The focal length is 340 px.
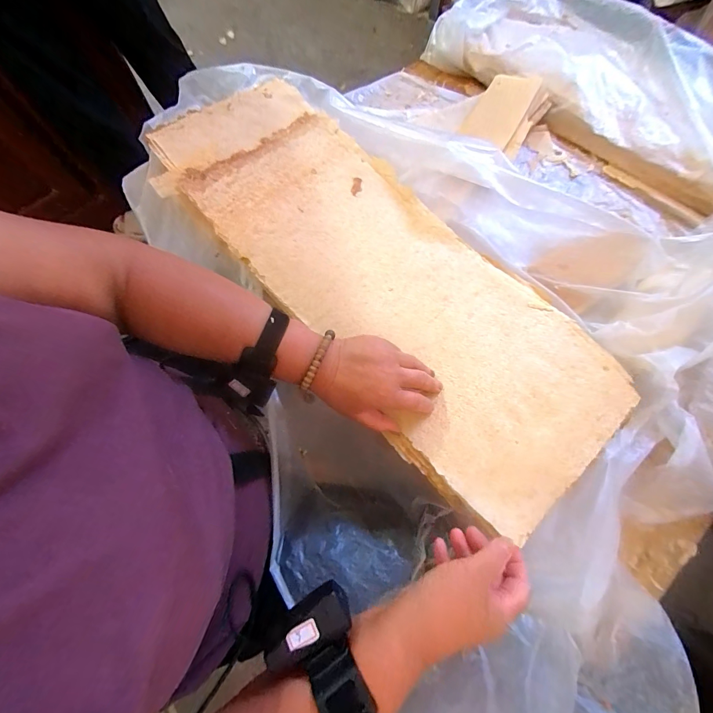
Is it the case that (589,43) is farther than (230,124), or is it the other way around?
(589,43)

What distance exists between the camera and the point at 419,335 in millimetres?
469

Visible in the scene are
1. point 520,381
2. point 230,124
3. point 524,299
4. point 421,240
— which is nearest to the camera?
point 520,381

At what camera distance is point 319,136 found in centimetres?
60.4

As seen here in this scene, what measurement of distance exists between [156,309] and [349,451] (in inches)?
12.41

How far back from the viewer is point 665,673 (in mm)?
336

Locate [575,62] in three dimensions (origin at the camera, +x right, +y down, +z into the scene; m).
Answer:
(0.460, -0.617, 0.724)

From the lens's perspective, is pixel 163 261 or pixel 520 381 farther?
pixel 520 381

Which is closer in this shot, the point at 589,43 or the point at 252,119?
the point at 252,119

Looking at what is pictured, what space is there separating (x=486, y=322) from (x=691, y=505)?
0.341 metres

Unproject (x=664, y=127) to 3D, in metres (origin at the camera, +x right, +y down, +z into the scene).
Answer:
(0.590, -0.439, 0.660)

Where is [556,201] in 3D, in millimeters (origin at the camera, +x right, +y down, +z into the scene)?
(290, -225, 501)

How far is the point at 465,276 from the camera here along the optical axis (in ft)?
1.656

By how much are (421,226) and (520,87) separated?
1.534 feet

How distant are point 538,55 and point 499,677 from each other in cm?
109.2

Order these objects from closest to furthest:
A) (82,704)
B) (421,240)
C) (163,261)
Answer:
(82,704) < (163,261) < (421,240)

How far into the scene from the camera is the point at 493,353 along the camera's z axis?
446 millimetres

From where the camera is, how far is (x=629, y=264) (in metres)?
0.534

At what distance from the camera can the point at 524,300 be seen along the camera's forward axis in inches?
18.86

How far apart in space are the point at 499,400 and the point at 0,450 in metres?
0.431

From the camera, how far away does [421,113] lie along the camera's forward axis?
30.54 inches

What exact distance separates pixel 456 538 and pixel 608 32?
115.8 centimetres

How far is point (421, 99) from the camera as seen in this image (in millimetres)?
804
